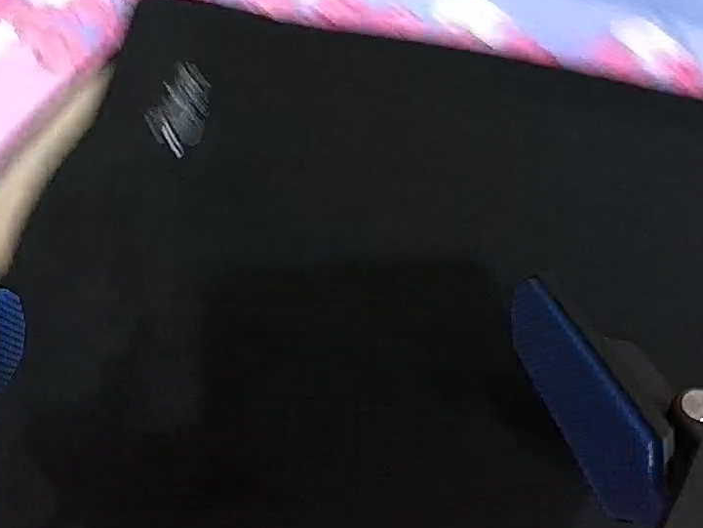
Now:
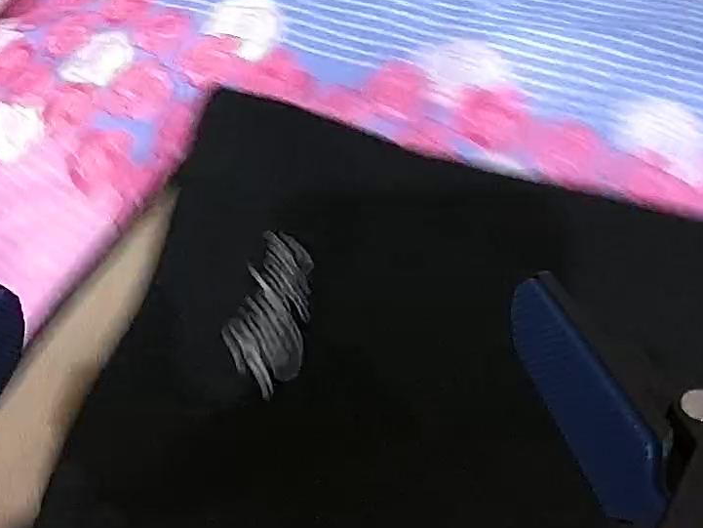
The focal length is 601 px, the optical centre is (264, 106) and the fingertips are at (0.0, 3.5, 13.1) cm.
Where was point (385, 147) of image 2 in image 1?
[265, 22]
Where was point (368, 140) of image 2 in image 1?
[254, 18]
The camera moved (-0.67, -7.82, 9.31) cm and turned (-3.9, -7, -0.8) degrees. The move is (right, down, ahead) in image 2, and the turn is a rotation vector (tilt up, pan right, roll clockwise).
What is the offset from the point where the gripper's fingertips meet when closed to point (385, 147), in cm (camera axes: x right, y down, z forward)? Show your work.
Match in image 1: (265, 22)
Lens distortion: small
Without the rotation = (265, 22) rotated by (3.9, 7, 0.8) degrees = (341, -21)
Parallax in y = -21 − 147 = -168 px
Pixels from centre = -21 − 106 = -127 px
Depth = (focal length × move down − pixels from centre × move ahead) / parallax = (601 × (-7.82) − (-127) × 9.31) / (-168) = (-4699.82 − (-1182.37)) / (-168) = -3517.45 / (-168) = 20.9 cm
Right of the camera = (x − centre x) × depth / focal length = (385 − 264) × 20.9 / 601 = 4.2 cm
Down from the camera = (y − centre y) × depth / focal length = (147 − 106) × 20.9 / 601 = 1.4 cm
Offset = (right, down, depth) − fingertips = (4.2, 1.4, 20.9) − (0.0, 3.5, 13.1) = (4.2, -2.1, 7.8) cm
Is that point where the fingertips would close? no
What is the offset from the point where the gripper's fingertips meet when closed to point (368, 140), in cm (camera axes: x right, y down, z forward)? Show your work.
Match in image 1: (254, 18)
Lens distortion: small
Without the rotation = (254, 18) rotated by (3.9, 7, 0.8) degrees = (330, -25)
Parallax in y = -25 − 140 = -165 px
Pixels from centre = -25 − 106 = -131 px
Depth = (focal length × move down − pixels from centre × move ahead) / parallax = (601 × (-7.82) − (-131) × 9.31) / (-165) = (-4699.82 − (-1219.61)) / (-165) = -3480.21 / (-165) = 21.1 cm
Right of the camera = (x − centre x) × depth / focal length = (368 − 264) × 21.1 / 601 = 3.7 cm
Down from the camera = (y − centre y) × depth / focal length = (140 − 106) × 21.1 / 601 = 1.2 cm
Offset = (right, down, depth) − fingertips = (3.7, 1.2, 21.1) − (0.0, 3.5, 13.1) = (3.7, -2.3, 8.0) cm
Is that point where the fingertips would close? no
